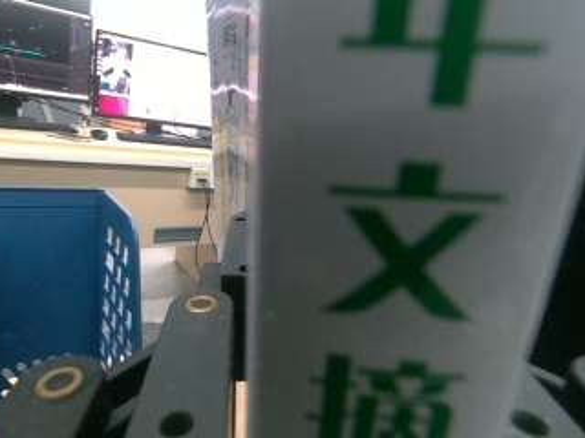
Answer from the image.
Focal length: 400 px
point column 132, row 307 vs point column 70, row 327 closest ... point column 132, row 307
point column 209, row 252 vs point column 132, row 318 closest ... point column 132, row 318
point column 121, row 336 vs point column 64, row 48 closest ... point column 121, row 336
